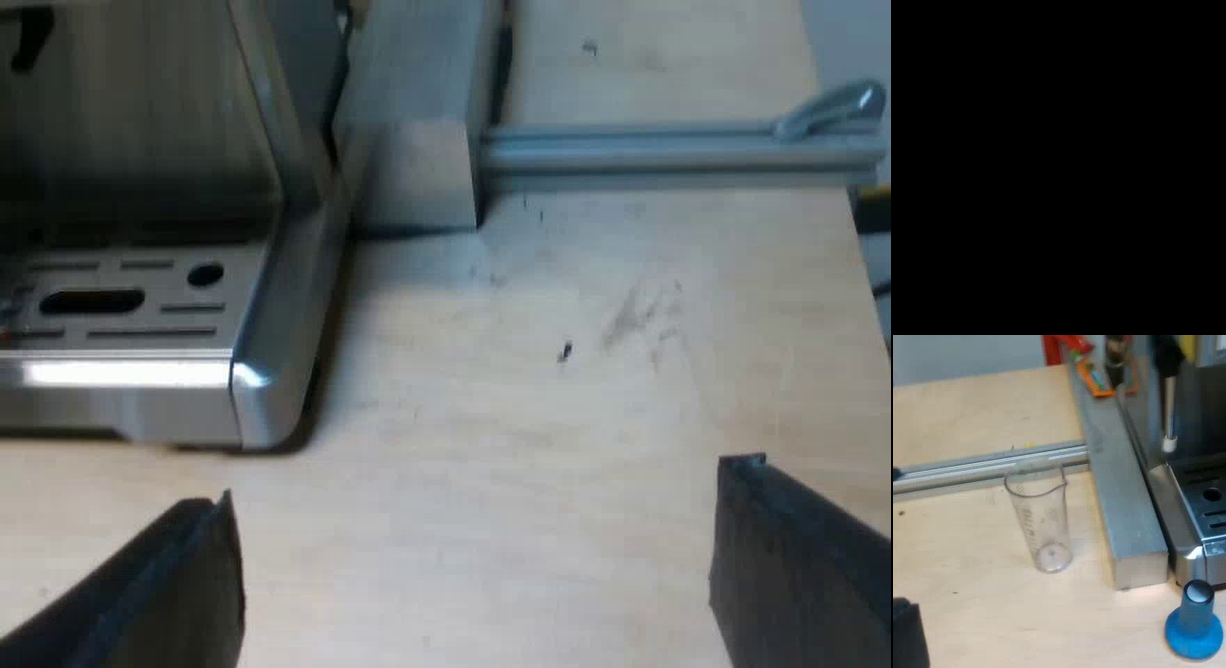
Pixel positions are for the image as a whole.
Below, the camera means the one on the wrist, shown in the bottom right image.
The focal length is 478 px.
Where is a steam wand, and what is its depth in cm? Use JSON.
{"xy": [1169, 402], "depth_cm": 44.9}
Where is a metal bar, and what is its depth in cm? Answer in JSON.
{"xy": [1123, 497], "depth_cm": 48.1}
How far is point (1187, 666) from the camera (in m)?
0.41
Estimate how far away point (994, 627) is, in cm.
44.4
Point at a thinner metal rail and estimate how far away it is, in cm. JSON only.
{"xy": [965, 469], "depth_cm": 56.7}
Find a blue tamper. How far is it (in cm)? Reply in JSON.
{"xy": [1194, 620], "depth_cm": 38.1}
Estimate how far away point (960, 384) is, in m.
0.76
